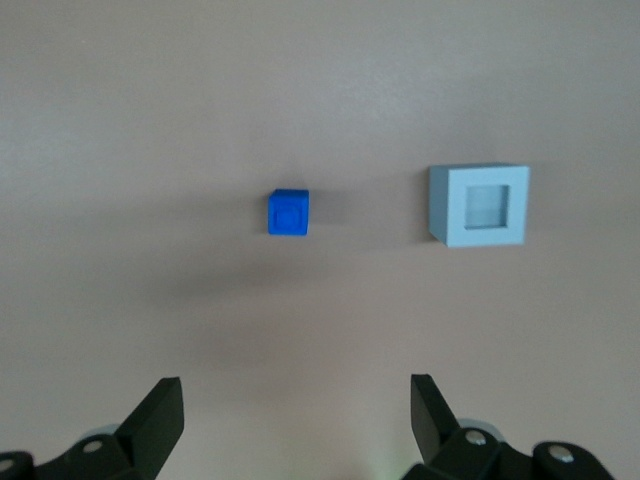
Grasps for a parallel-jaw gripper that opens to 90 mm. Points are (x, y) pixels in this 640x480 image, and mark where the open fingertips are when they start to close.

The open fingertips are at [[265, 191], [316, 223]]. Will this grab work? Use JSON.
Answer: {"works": true}

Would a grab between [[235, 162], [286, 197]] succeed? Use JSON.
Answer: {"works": false, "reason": "finger_hits_object"}

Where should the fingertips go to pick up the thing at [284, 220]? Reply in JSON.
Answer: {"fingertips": [[262, 212], [316, 213]]}

